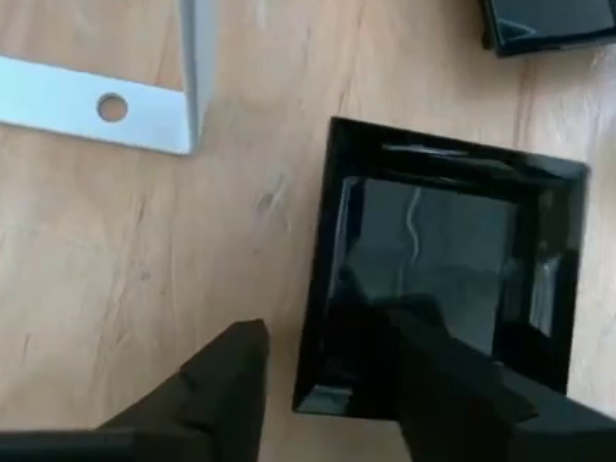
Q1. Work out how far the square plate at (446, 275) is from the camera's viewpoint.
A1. Roughly 0.107m from the viewpoint.

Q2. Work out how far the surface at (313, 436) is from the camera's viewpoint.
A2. Roughly 0.113m from the viewpoint.

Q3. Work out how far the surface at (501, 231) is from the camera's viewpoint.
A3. Roughly 0.109m from the viewpoint.

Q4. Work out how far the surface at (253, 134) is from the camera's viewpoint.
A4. Roughly 0.118m from the viewpoint.

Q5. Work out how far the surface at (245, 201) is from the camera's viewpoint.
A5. Roughly 0.115m from the viewpoint.

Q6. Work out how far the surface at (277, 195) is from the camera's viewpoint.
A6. Roughly 0.117m from the viewpoint.

